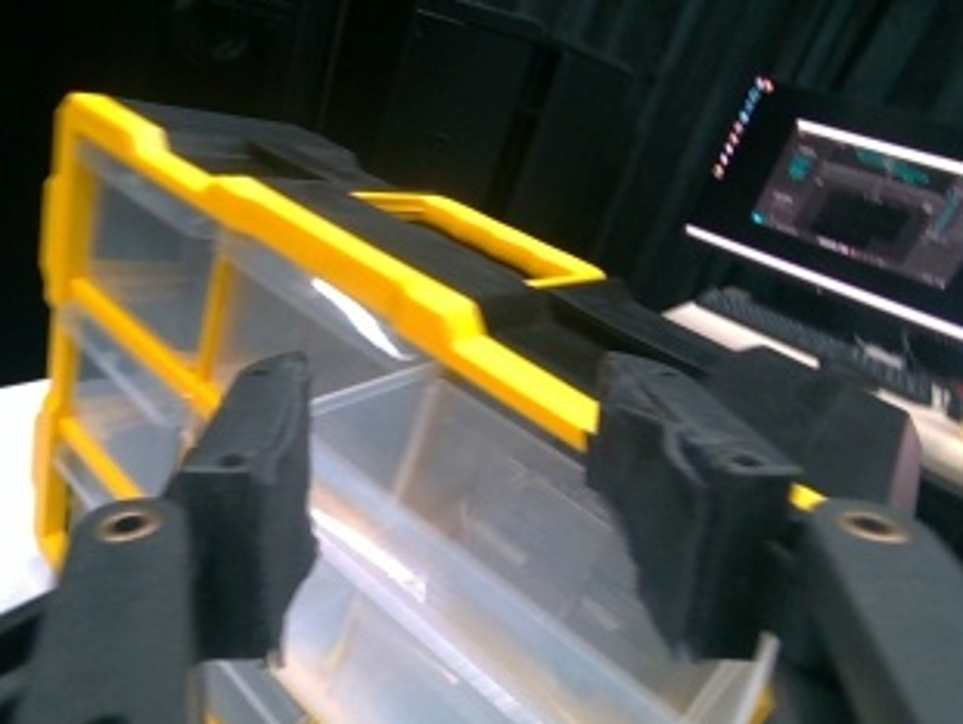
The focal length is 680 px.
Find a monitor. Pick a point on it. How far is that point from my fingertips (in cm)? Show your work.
Where the fingertips would meet: pixel (449, 399), depth ≈ 11.2 cm
Monitor: pixel (889, 206), depth ≈ 130.5 cm
Ahead = object depth - fingertip depth = 130.5 - 11.2 = 119.3 cm
Right of the fingertips ≈ 95.3 cm
Down from the fingertips ≈ -30.5 cm
Total distance = sqrt(ahead^2 + right^2 + down^2) = sqrt(119.3^2 + 95.3^2 + (-30.5)^2) = 155.7 cm
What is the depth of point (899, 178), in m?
1.292
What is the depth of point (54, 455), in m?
0.426
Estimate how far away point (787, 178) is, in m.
1.402
